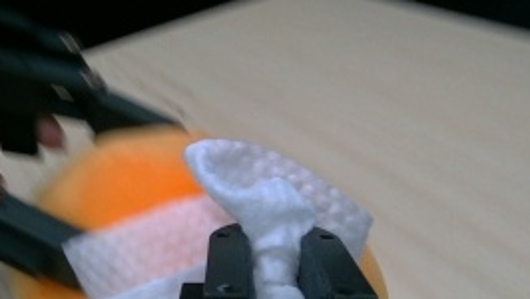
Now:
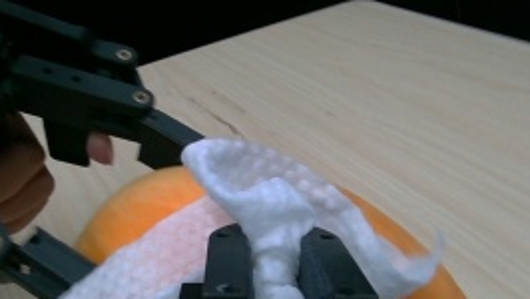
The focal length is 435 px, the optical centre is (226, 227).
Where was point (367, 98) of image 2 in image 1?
[315, 77]
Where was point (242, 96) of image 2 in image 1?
[191, 80]
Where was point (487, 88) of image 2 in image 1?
[431, 64]
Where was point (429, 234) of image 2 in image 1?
[372, 204]
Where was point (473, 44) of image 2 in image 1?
[419, 22]
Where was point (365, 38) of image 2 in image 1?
[315, 20]
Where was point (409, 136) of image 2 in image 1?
[355, 112]
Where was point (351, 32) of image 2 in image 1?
[302, 14]
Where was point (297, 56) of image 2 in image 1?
[248, 39]
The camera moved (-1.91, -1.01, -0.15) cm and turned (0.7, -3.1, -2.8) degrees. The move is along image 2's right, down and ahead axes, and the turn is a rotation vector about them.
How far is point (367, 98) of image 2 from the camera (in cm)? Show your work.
Match in image 1: (315, 77)
Lens distortion: small
Corrected for the turn = (315, 77) rotated by (-0.7, 3.1, 2.8) degrees = (347, 86)
Shift in x = 347 - 367 = -20 px
Pixels from centre = 347 - 226 = 121 px
Depth = (focal length * move right - pixels from centre * move ahead) / shift = (435 * (-1.91) - 121 * (-0.15)) / (-20) = (-830.85 - (-18.15)) / (-20) = -812.7 / (-20) = 40.6 cm
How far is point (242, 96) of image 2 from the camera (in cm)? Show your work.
Match in image 1: (191, 80)
Lens distortion: small
Corrected for the turn = (191, 80) rotated by (-0.7, 3.1, 2.8) degrees = (222, 85)
Shift in x = 222 - 242 = -20 px
Pixels from centre = 222 - 226 = -4 px
Depth = (focal length * move right - pixels from centre * move ahead) / shift = (435 * (-1.91) - (-4) * (-0.15)) / (-20) = (-830.85 - 0.6) / (-20) = -831.45 / (-20) = 41.6 cm
